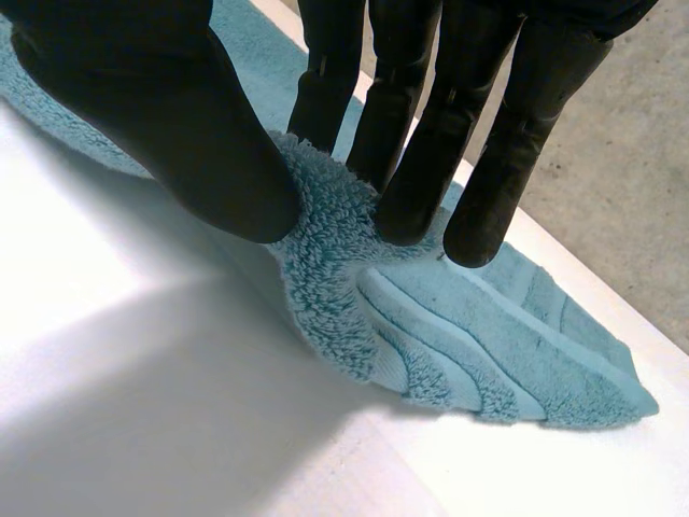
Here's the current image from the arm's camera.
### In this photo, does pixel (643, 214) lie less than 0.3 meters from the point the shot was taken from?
no

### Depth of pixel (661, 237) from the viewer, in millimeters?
557

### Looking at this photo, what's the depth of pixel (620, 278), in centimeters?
59.2

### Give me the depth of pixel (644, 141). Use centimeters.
54.5

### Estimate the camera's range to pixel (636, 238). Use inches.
22.5

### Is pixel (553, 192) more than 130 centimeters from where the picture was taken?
no

